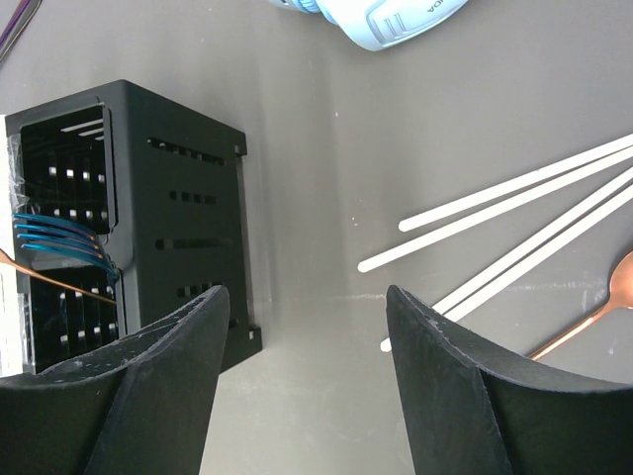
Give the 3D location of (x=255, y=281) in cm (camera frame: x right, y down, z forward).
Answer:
(-5.2, 3.5, 33.6)

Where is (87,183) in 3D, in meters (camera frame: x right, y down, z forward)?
(-0.174, -0.044, 0.292)

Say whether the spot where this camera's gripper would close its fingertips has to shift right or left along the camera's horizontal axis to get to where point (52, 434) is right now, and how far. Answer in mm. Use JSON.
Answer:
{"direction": "left", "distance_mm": 32}

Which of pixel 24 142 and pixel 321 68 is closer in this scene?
pixel 24 142

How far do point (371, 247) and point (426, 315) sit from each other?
7.50 inches

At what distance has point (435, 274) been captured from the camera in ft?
0.923

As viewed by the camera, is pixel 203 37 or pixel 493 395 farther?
pixel 203 37

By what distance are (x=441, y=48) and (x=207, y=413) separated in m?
0.278

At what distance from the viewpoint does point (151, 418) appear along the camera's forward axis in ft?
0.253

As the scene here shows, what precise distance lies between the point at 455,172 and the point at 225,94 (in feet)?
0.688

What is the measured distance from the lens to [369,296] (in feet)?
0.983

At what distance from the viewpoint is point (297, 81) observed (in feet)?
1.045

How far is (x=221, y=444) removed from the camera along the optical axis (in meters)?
0.353

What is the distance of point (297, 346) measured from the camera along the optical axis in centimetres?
32.3

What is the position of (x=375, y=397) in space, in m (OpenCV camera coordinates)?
(0.046, 0.121, 0.300)

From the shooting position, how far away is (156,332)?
0.094 m

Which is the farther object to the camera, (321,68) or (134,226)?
(321,68)

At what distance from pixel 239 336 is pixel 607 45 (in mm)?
319

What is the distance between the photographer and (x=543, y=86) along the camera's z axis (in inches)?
10.01

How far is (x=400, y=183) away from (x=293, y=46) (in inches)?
5.79

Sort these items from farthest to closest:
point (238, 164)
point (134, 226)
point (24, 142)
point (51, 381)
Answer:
point (238, 164) → point (24, 142) → point (134, 226) → point (51, 381)

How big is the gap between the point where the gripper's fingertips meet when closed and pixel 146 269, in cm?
11.9

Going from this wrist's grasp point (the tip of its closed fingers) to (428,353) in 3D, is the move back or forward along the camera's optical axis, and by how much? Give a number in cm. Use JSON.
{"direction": "back", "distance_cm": 5.3}

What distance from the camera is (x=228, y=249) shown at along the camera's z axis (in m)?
0.300

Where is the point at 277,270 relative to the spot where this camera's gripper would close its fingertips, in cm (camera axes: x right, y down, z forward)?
(-2.9, 0.5, 17.9)

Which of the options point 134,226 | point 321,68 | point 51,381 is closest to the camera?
point 51,381

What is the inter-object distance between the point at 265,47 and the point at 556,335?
313 millimetres
